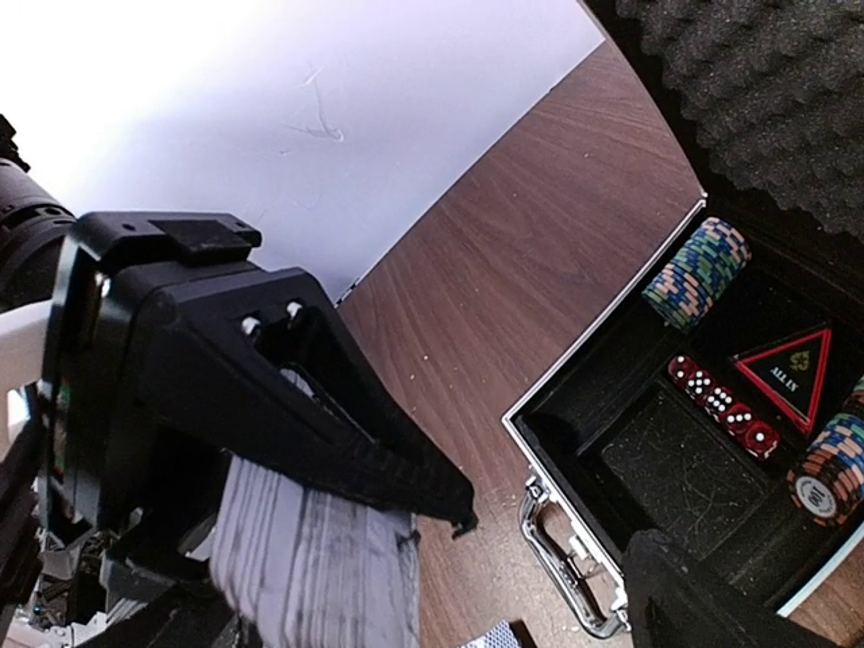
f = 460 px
Tell me the gap between the fingertips and the triangular marker located at (790, 366).
228 millimeters
How far should the end effector advance along its axis to be level with the case located at (540, 447)?
151 millimeters
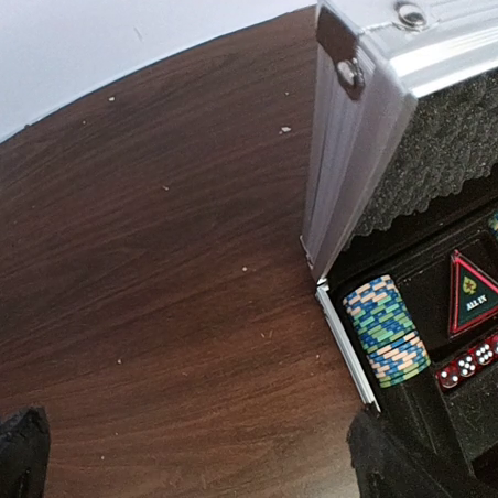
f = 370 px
Tell me the gap between the fingertips and the silver case located at (406, 68).
99 millimeters
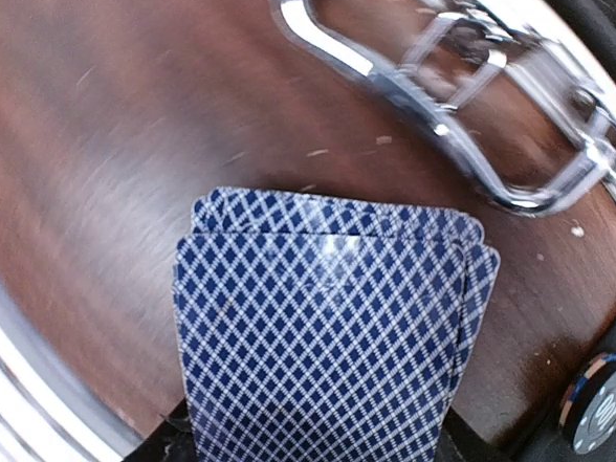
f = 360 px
Tell me the gap between the fingertips and the case handle located at (457, 106).
95 millimeters
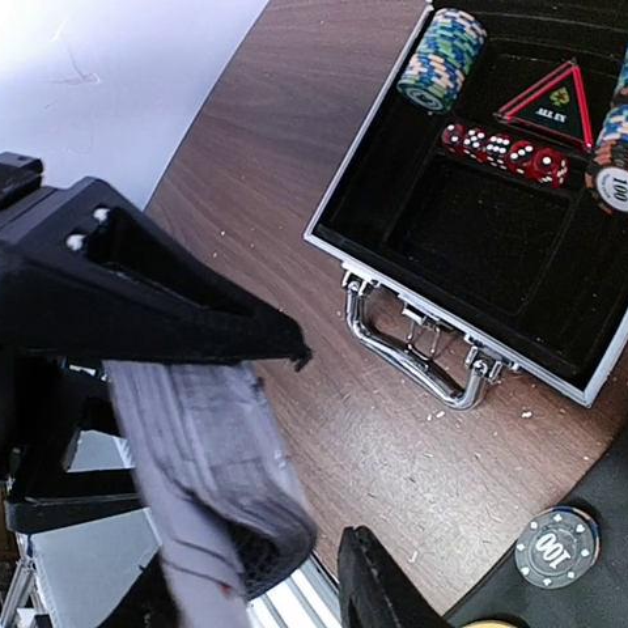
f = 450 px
Tell me the gap between the fingertips and the open case located at (493, 236).
209 millimeters
